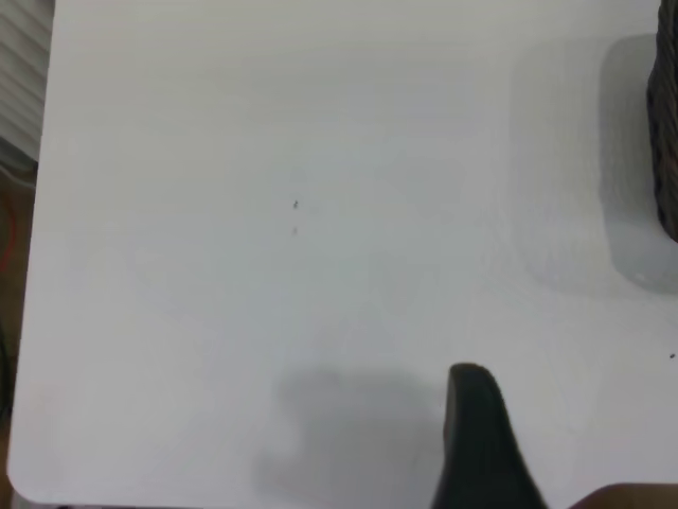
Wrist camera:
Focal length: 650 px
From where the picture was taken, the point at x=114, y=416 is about 49 cm away.
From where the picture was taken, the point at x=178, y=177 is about 53 cm away.
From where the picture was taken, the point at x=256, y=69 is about 54 cm away.
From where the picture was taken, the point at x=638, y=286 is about 48 cm away.
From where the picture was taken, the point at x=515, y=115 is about 51 cm away.
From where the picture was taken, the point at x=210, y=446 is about 48 cm away.
